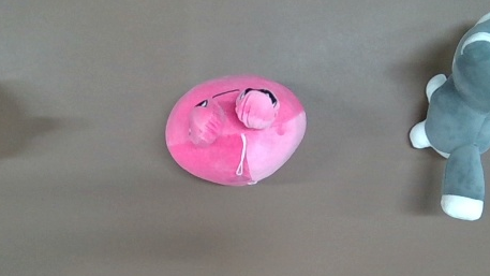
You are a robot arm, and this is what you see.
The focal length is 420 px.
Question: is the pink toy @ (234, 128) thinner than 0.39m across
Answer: Yes

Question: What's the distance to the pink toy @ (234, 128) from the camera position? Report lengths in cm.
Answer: 49.1

